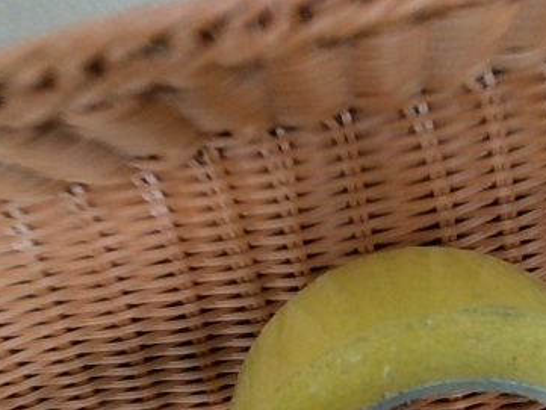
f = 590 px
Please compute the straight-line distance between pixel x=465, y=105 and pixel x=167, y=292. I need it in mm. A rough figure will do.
approx. 113 millimeters

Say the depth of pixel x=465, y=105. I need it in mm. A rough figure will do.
approx. 180 millimeters

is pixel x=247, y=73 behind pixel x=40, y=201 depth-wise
nope

